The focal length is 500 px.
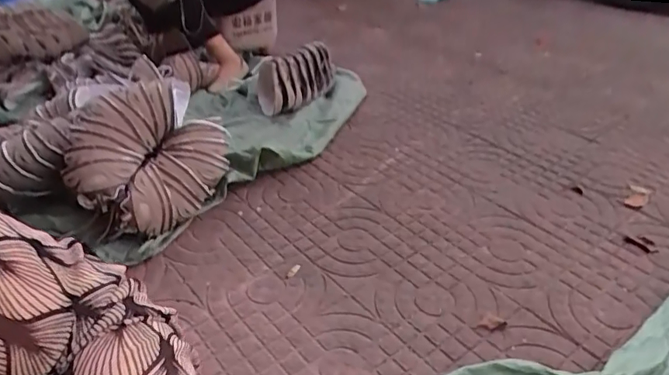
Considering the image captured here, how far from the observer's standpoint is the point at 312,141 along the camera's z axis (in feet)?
5.113

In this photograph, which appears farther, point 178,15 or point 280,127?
point 178,15

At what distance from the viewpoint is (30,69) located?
1.770m

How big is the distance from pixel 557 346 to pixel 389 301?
0.328m

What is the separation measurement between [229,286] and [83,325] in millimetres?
865

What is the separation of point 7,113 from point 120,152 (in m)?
0.722

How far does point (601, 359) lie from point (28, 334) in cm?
97.5

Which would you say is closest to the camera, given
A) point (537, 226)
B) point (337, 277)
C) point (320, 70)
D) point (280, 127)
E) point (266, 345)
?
point (266, 345)

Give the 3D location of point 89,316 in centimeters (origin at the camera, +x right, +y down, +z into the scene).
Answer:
(-11.7, 6.2, 24.1)

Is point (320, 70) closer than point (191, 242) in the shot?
No

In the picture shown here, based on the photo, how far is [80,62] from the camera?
187.9 centimetres

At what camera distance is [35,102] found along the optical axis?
1620mm

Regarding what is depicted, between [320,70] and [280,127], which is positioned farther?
[320,70]

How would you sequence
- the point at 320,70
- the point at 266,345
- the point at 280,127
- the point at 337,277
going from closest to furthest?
the point at 266,345
the point at 337,277
the point at 280,127
the point at 320,70

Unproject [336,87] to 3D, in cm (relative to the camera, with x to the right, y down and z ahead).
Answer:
(0.7, -37.8, 189.0)

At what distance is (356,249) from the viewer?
117.0cm

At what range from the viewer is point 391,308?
3.382 feet

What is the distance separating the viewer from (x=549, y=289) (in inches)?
41.62

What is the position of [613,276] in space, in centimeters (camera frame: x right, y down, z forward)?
(59.2, 19.0, 106.7)

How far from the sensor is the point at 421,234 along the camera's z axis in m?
1.214

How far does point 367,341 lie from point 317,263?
9.94 inches

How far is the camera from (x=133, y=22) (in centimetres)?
220.6

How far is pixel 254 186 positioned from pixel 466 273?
61.1 centimetres
